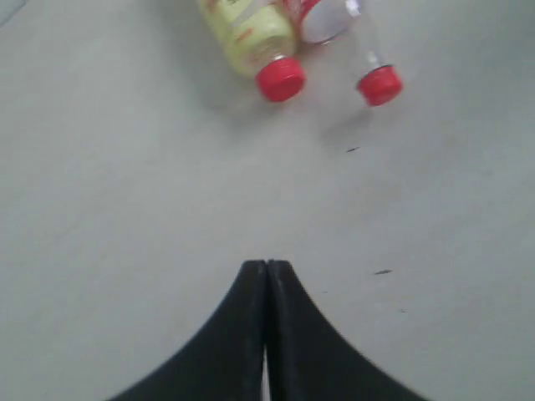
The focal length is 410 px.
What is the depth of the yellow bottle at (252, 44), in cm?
35.9
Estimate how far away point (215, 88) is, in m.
0.408
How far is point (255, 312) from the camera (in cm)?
8.7
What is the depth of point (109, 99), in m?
0.452
